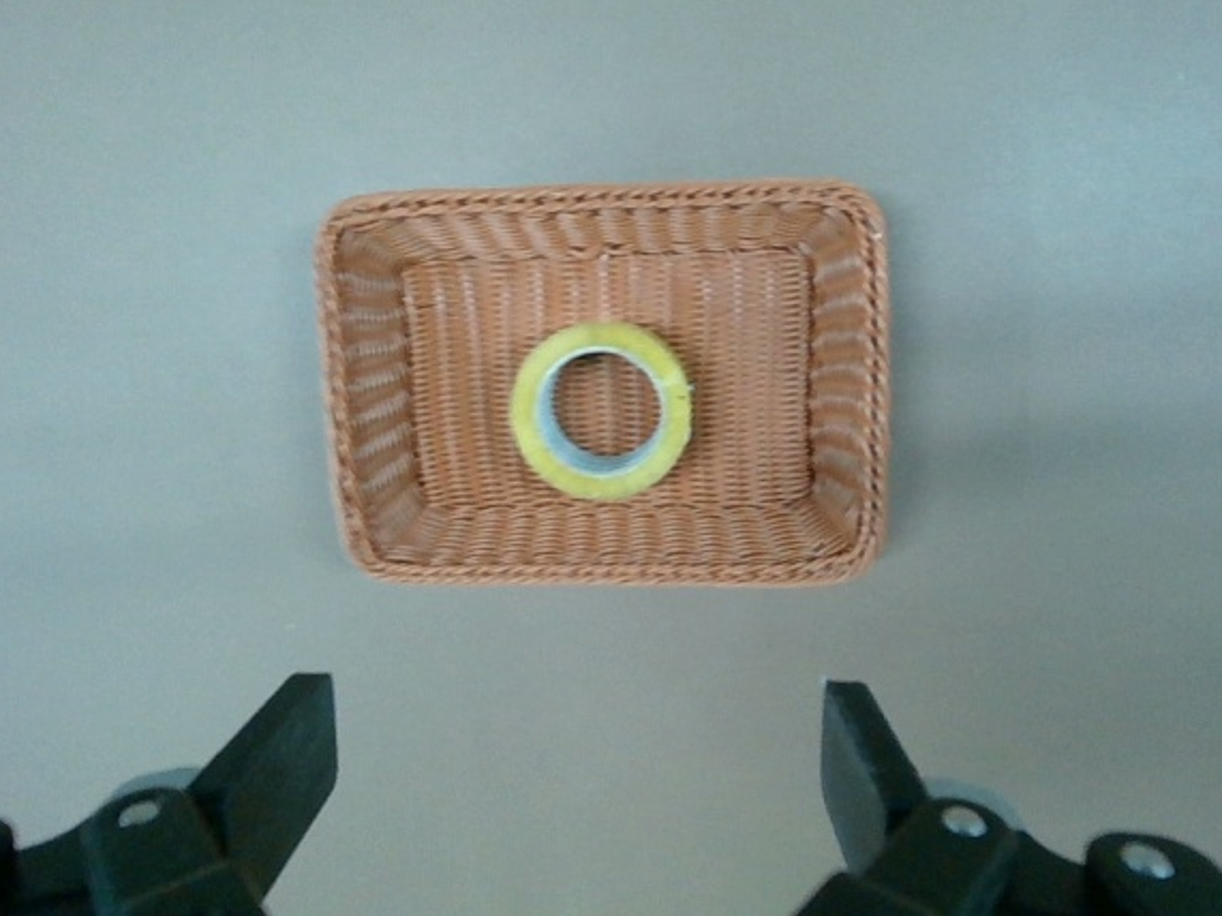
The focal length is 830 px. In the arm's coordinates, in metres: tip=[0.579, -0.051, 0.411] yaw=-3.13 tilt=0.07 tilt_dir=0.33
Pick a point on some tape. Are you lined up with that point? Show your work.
Tape: at (581, 474)
Going straight down, the gripper lands at: (658, 448)
Error right in the image ≈ -0.049 m
Error up in the image ≈ -0.016 m
Image right, in the arm's axes = (cos(yaw), sin(yaw)) = (cos(-3.13), sin(-3.13)) = (-1.000, -0.012)
Image up, in the arm's axes = (-sin(yaw), cos(yaw)) = (0.012, -1.000)
Move = error right × image right + error up × image up = -0.049 × (-1.000, -0.012) + (-0.016) × (0.012, -1.000) = (0.049, 0.017) m
Goal = tip + move = (0.579, -0.051) + (0.049, 0.017) = (0.628, -0.034) m
Length of the move = √(0.049² + 0.017²) = 0.052 m
Lined up (within 0.02 m)? 0.052 ≥ 0.02, so no
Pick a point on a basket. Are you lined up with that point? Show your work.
Basket: at (758, 277)
Going straight down, the gripper lands at: (658, 448)
Error right in the image ≈ 0.067 m
Error up in the image ≈ 0.107 m
Image right, in the arm's axes = (cos(yaw), sin(yaw)) = (cos(-3.13), sin(-3.13)) = (-1.000, -0.012)
Image up, in the arm's axes = (-sin(yaw), cos(yaw)) = (0.012, -1.000)
Move = error right × image right + error up × image up = 0.067 × (-1.000, -0.012) + 0.107 × (0.012, -1.000) = (-0.066, -0.108) m
Goal = tip + move = (0.579, -0.051) + (-0.066, -0.108) = (0.513, -0.159) m
Length of the move = √((-0.066)² + (-0.108)²) = 0.127 m
Lined up (within 0.02 m)? 0.127 ≥ 0.02, so no
